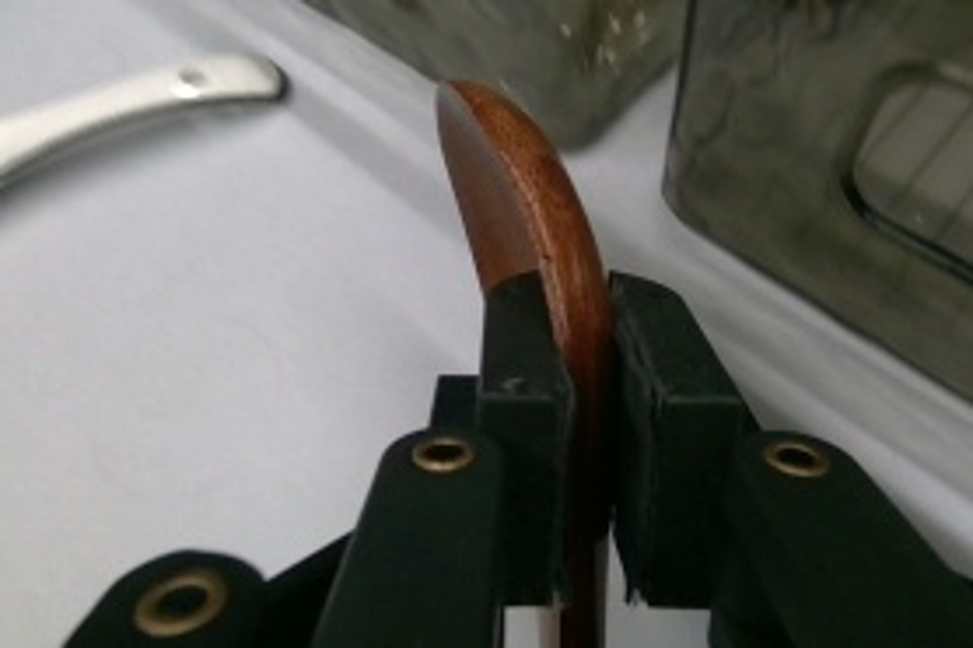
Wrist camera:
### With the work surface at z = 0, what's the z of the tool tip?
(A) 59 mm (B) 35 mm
B

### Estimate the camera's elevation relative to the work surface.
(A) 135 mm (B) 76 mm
A

